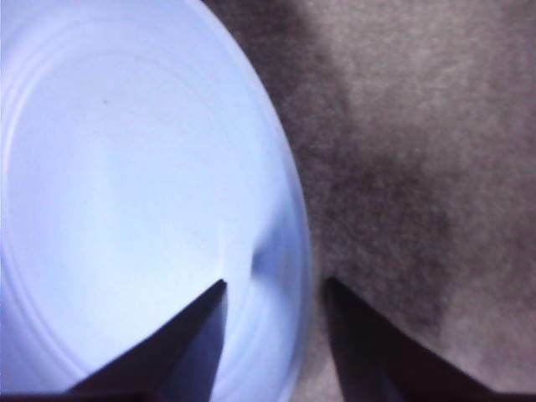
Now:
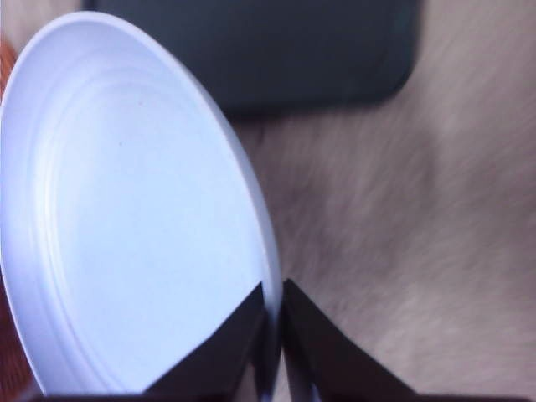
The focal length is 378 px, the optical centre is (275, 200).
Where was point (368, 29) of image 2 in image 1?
out of view
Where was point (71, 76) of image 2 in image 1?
out of view
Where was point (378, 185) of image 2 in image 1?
[460, 54]
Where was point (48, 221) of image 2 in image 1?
out of view
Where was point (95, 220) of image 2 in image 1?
out of view
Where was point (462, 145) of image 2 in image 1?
out of view
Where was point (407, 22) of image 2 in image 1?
out of view
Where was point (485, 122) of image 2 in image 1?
out of view
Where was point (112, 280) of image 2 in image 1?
out of view
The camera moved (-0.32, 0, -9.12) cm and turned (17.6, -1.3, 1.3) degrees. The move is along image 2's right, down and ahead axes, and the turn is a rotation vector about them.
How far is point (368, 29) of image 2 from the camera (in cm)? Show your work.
In image 1: out of view, so can't triangulate
Depth: about 20.4 cm
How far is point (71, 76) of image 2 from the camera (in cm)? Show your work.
In image 1: out of view, so can't triangulate
Depth: about 17.1 cm
